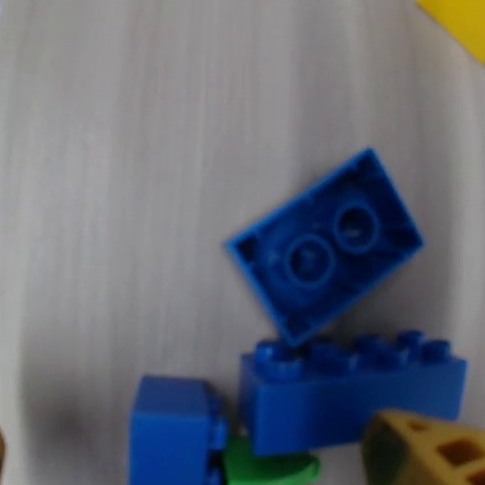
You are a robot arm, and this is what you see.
Sideways distance, fingertips to the small blue brick near column 178, row 427?

0.5cm left.

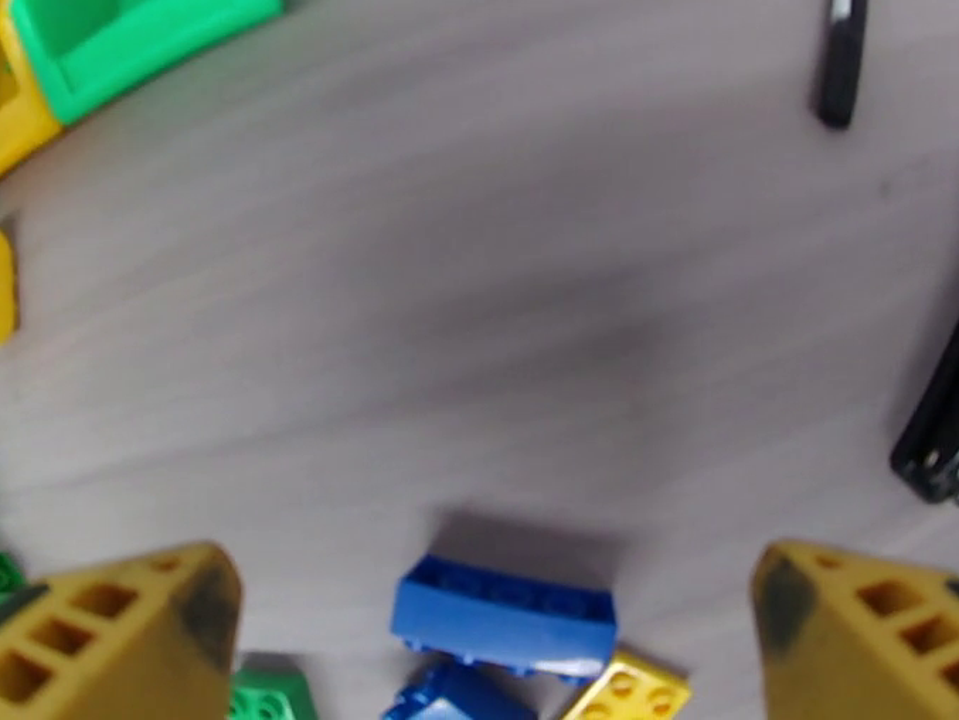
Sideways distance, fingertips to the blue brick near column 469, row 614?

1.1cm left.

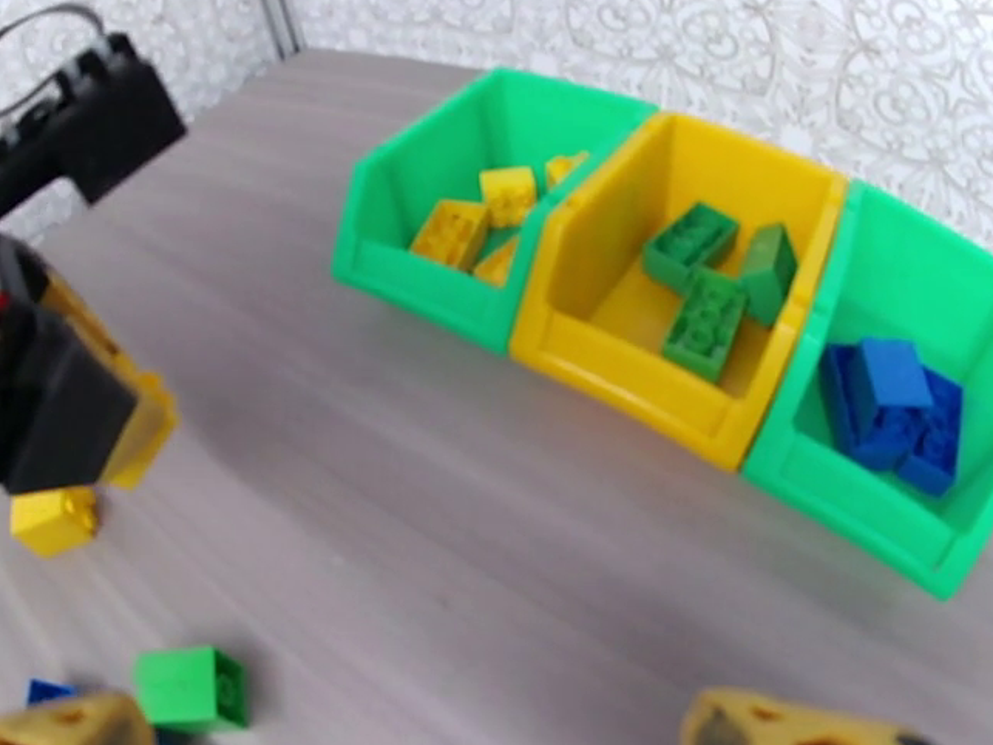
Sideways distance, fingertips to the yellow bin near column 586, row 251?

7.6cm right.

